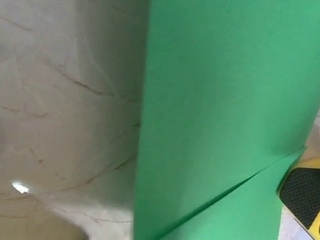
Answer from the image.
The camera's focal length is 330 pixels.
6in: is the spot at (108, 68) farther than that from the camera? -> No.
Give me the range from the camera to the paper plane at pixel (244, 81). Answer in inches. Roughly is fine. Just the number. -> 4
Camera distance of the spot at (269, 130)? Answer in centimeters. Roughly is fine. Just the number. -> 12
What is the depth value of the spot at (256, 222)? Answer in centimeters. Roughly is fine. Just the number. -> 14
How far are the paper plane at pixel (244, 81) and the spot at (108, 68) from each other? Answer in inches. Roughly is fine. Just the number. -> 2
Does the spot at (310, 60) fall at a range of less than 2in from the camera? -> No.
